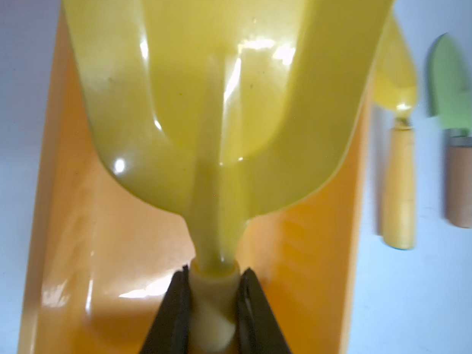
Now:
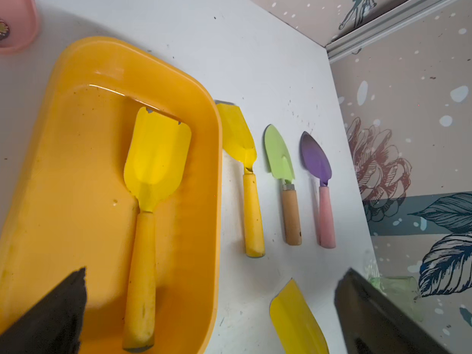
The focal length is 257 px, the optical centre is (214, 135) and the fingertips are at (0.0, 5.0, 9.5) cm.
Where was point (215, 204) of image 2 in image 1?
[352, 200]
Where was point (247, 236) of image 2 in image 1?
[387, 220]
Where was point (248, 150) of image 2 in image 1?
[405, 90]
